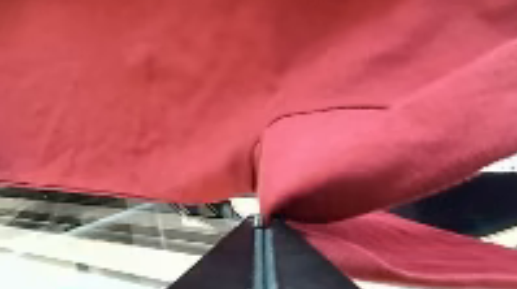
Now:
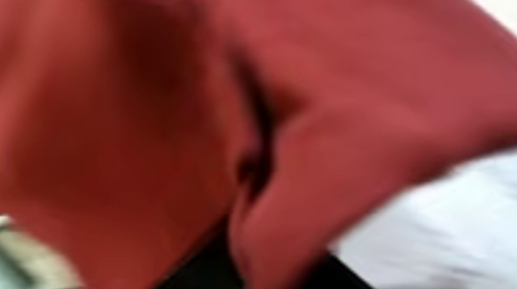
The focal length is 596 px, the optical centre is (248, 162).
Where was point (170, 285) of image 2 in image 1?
on the gripper
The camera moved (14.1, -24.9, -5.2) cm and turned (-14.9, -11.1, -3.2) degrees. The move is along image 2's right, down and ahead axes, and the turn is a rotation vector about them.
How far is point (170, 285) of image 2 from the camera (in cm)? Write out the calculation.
In image 1: it moves with the camera, so can't triangulate
Depth by eye ≈ 11.6 cm
